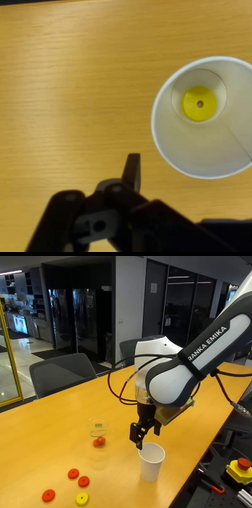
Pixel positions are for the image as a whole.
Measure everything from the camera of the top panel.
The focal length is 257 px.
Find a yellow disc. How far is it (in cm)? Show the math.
Location: (200, 113)
Endpoints: (198, 85), (198, 122)
Size in pixels = 122 - 85 = 37 px
Actual size ≈ 3.9 cm
Distance = focal length · actual size / size in pixels = 257 · 3.9 / 37 = 27.1 cm
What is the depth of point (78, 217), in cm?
9.7
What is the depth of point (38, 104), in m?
0.296
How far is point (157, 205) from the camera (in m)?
0.095
